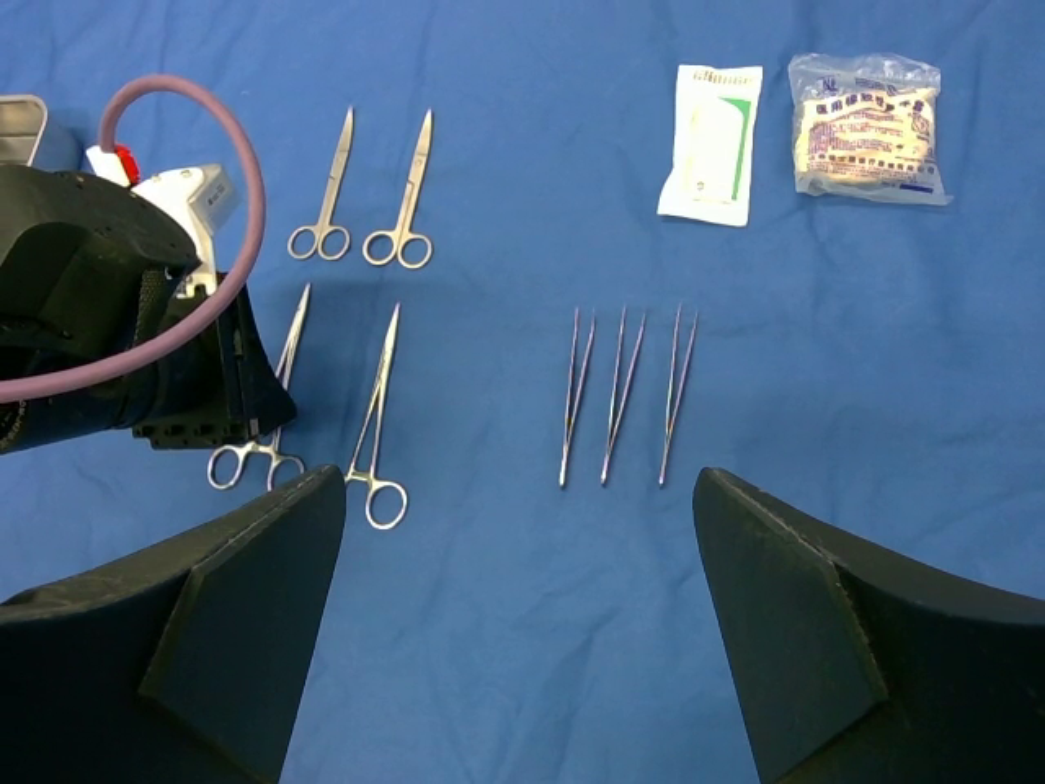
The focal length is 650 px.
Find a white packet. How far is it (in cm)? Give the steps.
Location: (715, 98)
Edges: (674, 139), (752, 147)
Span in the image = sqrt((752 - 674)**2 + (147 - 139)**2) = 78 px
True span ~ 5.4 cm
Distance from the camera = focal length * true span / span in the image = 650 * 5.4 / 78 = 45.0 cm
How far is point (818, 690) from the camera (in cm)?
8.5
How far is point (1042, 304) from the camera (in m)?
0.381
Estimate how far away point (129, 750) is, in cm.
7.1
